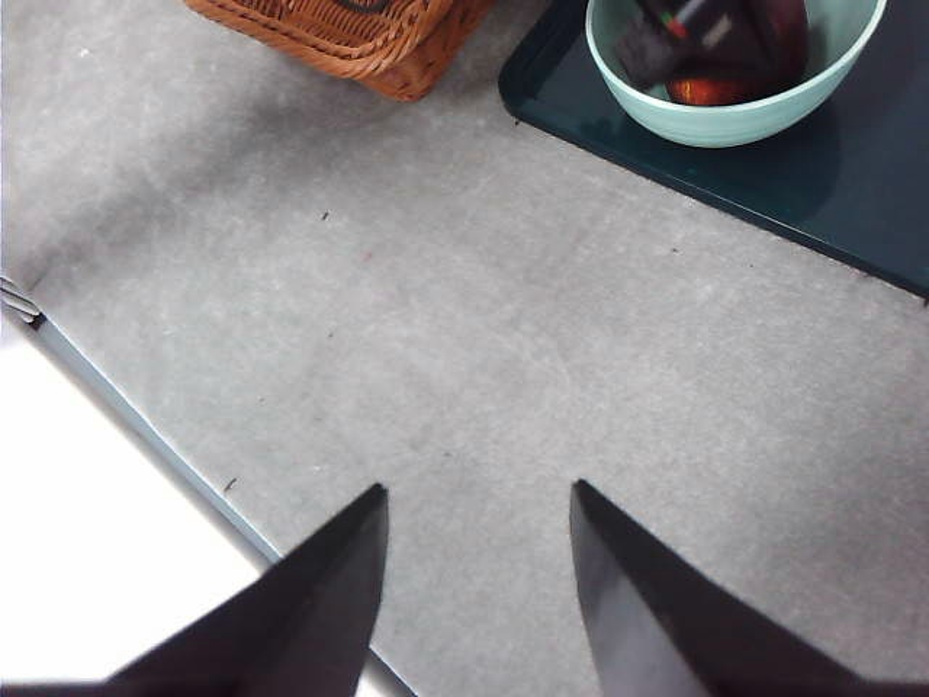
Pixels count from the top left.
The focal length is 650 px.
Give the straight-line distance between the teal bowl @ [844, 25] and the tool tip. ~28.1 cm.
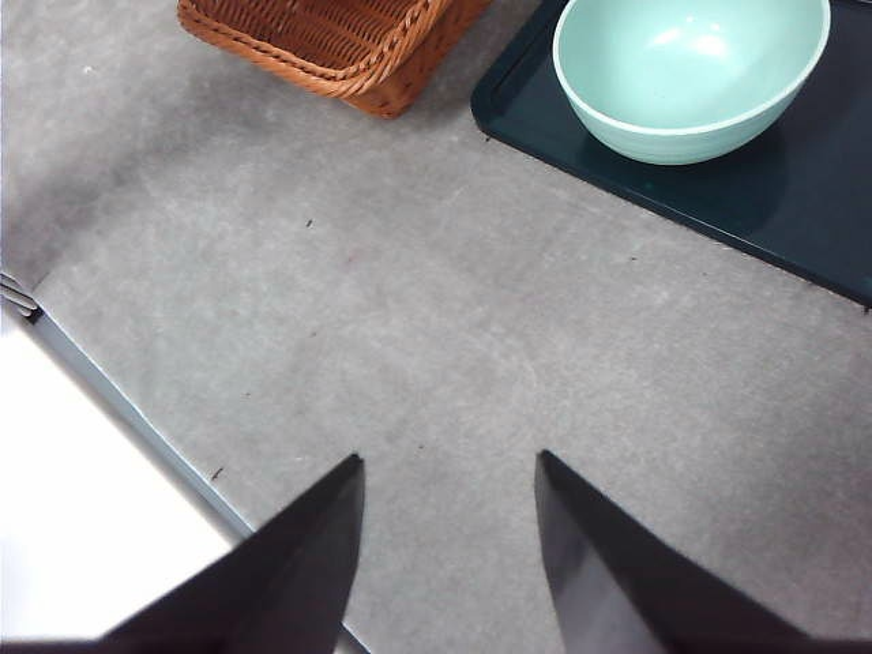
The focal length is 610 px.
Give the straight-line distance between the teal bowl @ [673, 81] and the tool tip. ~30.1 cm.
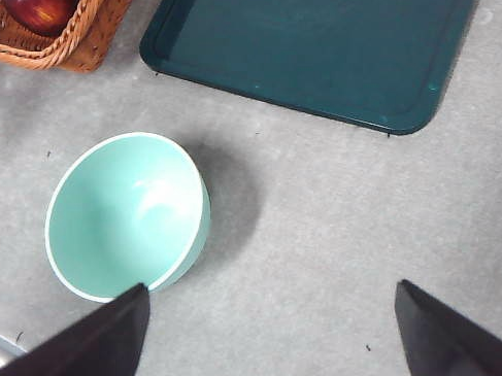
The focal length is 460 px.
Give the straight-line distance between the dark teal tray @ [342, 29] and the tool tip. ~30.7 cm.
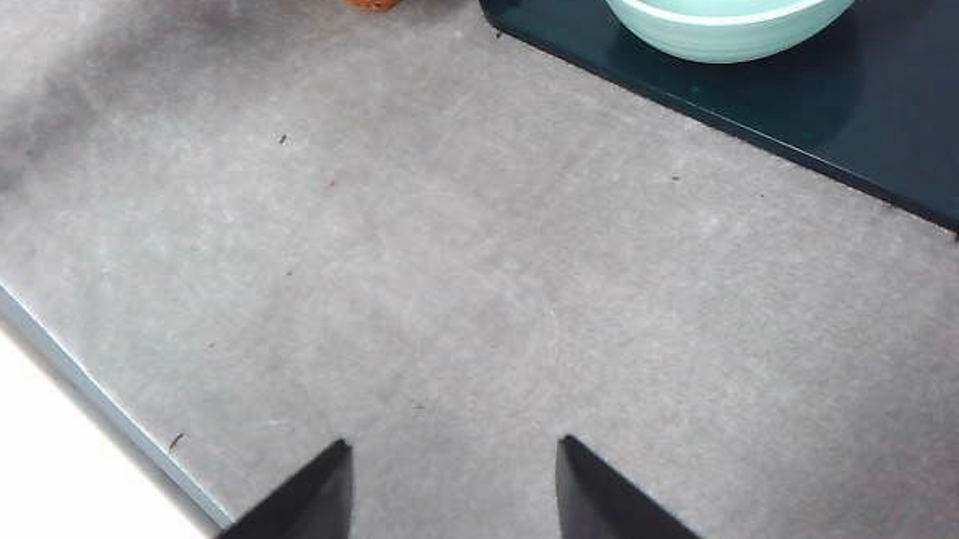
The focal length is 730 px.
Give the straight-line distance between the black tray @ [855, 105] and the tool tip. ~25.6 cm.
